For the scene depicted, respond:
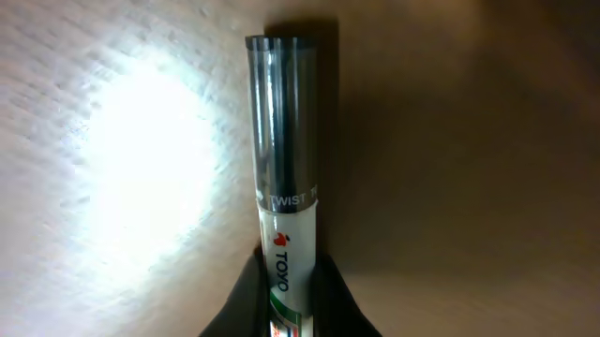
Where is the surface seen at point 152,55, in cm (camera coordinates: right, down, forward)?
(-3.3, -2.6, 6.9)

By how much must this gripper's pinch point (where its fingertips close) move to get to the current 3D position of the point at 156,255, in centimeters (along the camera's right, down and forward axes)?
(-4.5, -0.6, 0.3)

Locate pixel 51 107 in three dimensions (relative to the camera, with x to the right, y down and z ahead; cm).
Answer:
(-6.1, -1.5, 7.5)

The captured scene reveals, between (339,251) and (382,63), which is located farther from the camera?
(339,251)

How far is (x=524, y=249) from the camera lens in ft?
0.311

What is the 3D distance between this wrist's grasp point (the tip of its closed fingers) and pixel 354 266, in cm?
1.9

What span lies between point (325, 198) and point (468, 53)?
0.164 ft

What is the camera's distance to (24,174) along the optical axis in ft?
0.275

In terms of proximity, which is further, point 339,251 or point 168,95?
point 339,251

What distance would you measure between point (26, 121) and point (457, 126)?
0.109 meters

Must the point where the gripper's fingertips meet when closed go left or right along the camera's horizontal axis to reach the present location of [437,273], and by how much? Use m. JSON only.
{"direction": "right", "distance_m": 0.046}

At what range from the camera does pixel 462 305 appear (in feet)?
0.351

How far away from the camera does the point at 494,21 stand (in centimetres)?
6.5

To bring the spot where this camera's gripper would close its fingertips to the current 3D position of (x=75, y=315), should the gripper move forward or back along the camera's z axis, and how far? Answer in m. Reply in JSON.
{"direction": "forward", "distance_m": 0.017}

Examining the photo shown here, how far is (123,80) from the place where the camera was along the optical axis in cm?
7.2

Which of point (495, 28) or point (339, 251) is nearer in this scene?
point (495, 28)

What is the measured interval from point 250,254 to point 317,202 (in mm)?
28

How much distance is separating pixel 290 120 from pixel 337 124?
15mm

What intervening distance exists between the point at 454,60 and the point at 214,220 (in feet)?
0.250

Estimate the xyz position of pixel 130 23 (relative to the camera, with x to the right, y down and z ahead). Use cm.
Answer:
(-3.6, -3.1, 6.6)

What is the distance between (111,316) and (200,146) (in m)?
0.082

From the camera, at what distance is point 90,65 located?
0.231 feet

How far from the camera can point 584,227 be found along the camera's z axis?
0.091 m

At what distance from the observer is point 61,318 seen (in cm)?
11.3

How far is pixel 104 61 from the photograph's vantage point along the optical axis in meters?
0.070
